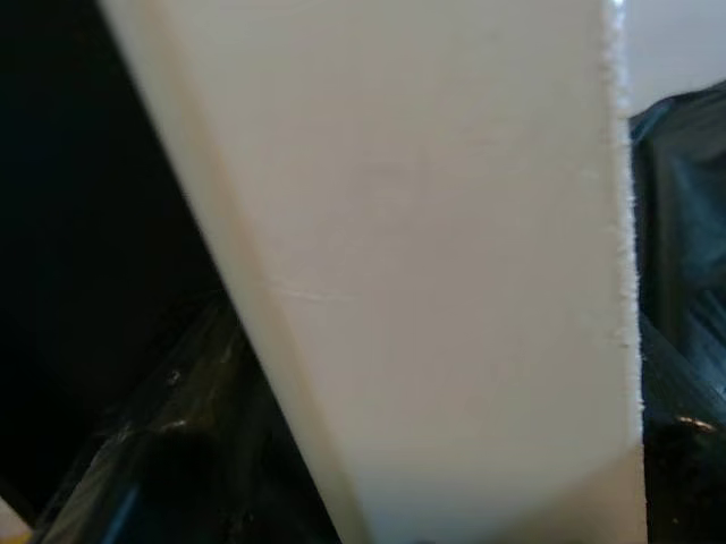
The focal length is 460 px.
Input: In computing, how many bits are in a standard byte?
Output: Eight bits
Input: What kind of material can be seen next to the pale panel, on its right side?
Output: Dark, shiny, plastic-like material
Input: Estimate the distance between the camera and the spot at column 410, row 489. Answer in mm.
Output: approx. 63mm
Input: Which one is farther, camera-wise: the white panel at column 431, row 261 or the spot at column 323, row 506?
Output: the spot at column 323, row 506
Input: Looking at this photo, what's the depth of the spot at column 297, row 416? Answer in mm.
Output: approx. 61mm
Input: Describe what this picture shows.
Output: A blurry close-up of a pale, off-white panel with a rough right edge, surrounded by dark, glossy material.
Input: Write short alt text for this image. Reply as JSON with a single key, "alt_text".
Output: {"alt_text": "Close-up of a pale flat panel with a rough edge against dark, shiny surroundings"}
